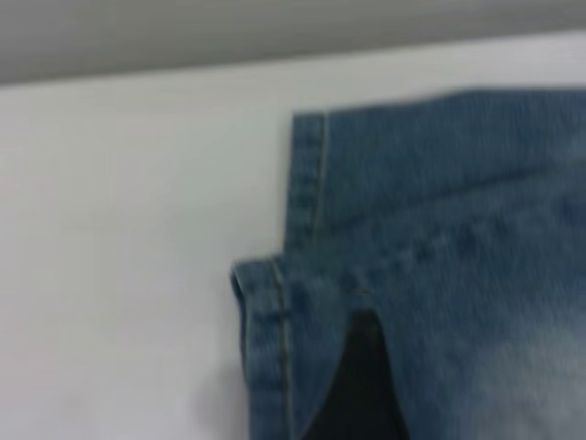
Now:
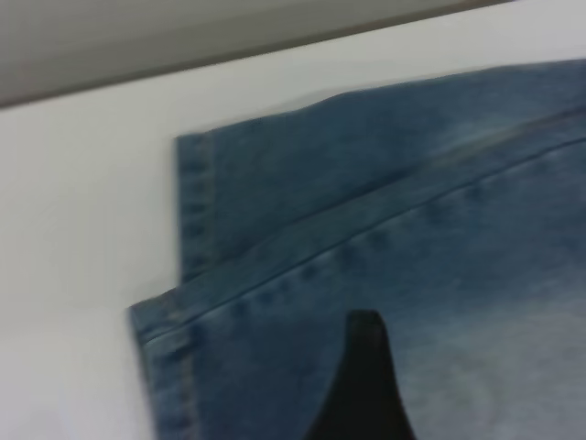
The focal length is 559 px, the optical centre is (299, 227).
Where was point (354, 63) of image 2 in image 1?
[483, 64]
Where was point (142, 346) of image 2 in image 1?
[243, 301]
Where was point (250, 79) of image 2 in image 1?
[376, 67]
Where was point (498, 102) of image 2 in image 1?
out of view
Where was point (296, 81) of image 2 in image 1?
[421, 73]
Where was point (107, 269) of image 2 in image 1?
[217, 226]
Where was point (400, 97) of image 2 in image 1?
[530, 99]
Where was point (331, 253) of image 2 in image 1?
[448, 239]
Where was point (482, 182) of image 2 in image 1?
out of view
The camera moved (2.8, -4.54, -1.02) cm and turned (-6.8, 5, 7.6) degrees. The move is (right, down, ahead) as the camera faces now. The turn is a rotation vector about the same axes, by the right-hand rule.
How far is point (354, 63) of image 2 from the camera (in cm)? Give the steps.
Same point in image 1: (483, 64)
Lens distortion: small
Corrected for the turn = (483, 64) rotated by (6.8, -5, -7.6) degrees = (410, -27)
Disparity in y = -27 - 63 = -90 px
Pixels from centre = -27 - 227 = -254 px
Depth = (focal length * move down - pixels from centre * move ahead) / disparity = (559 * (-4.54) - (-254) * (-1.02)) / (-90) = (-2537.86 - 259.08) / (-90) = -2796.94 / (-90) = 31.1 cm
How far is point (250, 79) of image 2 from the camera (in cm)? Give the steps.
Same point in image 1: (376, 67)
Lens distortion: small
Corrected for the turn = (376, 67) rotated by (6.8, -5, -7.6) degrees = (302, -12)
Disparity in y = -12 - 79 = -91 px
Pixels from centre = -12 - 227 = -239 px
Depth = (focal length * move down - pixels from centre * move ahead) / disparity = (559 * (-4.54) - (-239) * (-1.02)) / (-91) = (-2537.86 - 243.78) / (-91) = -2781.64 / (-91) = 30.6 cm
